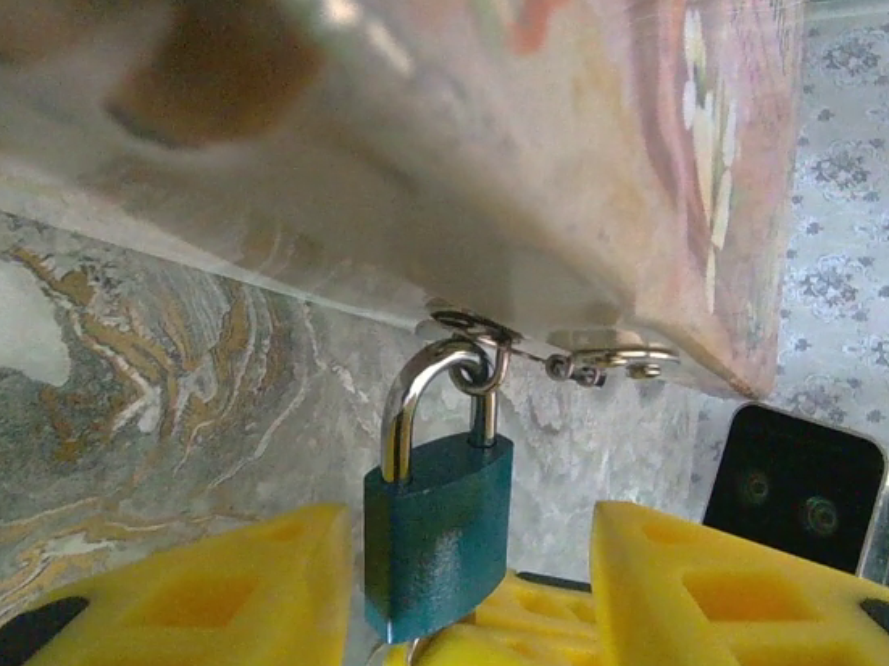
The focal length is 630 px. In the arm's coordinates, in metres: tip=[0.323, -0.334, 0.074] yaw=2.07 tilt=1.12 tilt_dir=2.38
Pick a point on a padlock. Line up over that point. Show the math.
Padlock: pixel (436, 526)
Where the gripper would land: (182, 449)
Offset right in the picture ~ -0.009 m, after correcting for the viewing angle (in raw pixels, the point is right of the landing spot)
Offset up in the picture ~ 0.005 m, after correcting for the viewing angle (in raw pixels, the point is below the landing spot)
Picture right, in the arm's axes = (cos(yaw), sin(yaw)) = (cos(2.07), sin(2.07)) = (-0.479, 0.878)
Picture up, in the arm's axes = (-sin(yaw), cos(yaw)) = (-0.878, -0.479)
Move = offset right * picture right + offset up * picture up = -0.009 * (-0.479, 0.878) + 0.005 * (-0.878, -0.479) = (0.000, -0.010) m
Target = tip + move = (0.323, -0.334) + (0.000, -0.010) = (0.323, -0.344) m
Distance to move = sqrt(0.000**2 + (-0.010)**2) = 0.010 m
Lined up before the move (within 0.02 m)? 0.010 < 0.02, so yes
